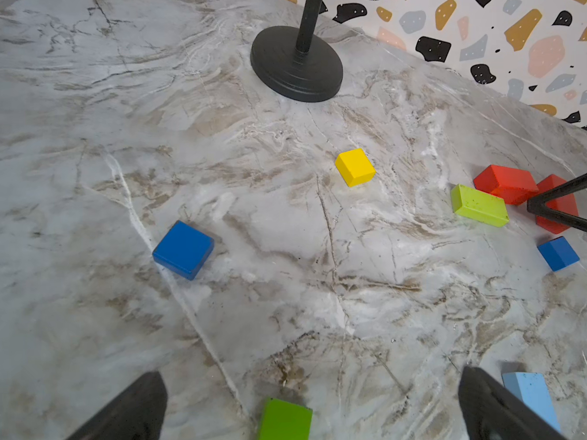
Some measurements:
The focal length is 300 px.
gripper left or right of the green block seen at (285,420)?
right

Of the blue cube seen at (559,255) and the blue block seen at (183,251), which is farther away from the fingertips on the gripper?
blue cube

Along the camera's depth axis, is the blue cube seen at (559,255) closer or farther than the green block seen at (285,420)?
farther

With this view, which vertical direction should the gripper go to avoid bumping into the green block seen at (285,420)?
up

